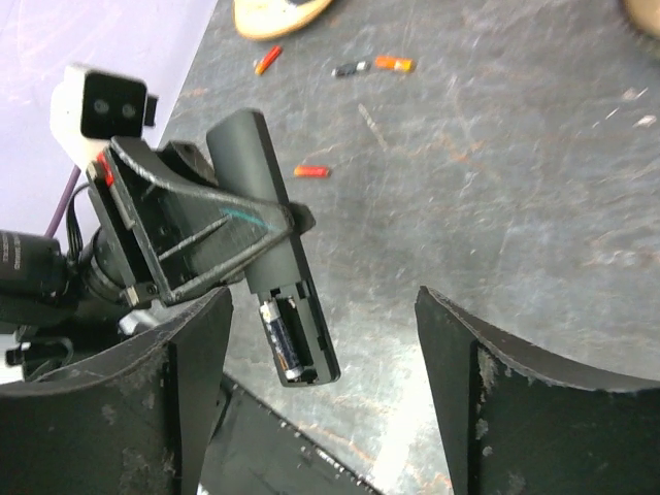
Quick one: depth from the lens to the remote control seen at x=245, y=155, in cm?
20.9 centimetres
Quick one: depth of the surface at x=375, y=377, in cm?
36.1 centimetres
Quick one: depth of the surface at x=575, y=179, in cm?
31.1 centimetres
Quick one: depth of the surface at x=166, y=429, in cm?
9.0 centimetres
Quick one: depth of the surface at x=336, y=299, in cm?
40.0 centimetres
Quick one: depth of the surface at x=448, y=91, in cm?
38.6 centimetres
